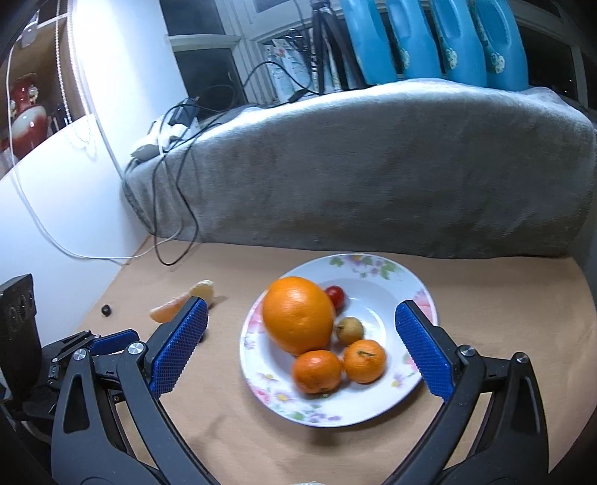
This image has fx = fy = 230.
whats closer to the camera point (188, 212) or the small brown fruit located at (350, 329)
the small brown fruit located at (350, 329)
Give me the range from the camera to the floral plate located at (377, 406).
12.0cm
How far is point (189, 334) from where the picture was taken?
8.5cm
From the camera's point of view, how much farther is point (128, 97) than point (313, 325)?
21.5cm
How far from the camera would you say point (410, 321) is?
8.9cm
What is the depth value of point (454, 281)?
20.7cm
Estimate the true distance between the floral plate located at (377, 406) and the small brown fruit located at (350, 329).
7.1cm
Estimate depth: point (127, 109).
39.4cm
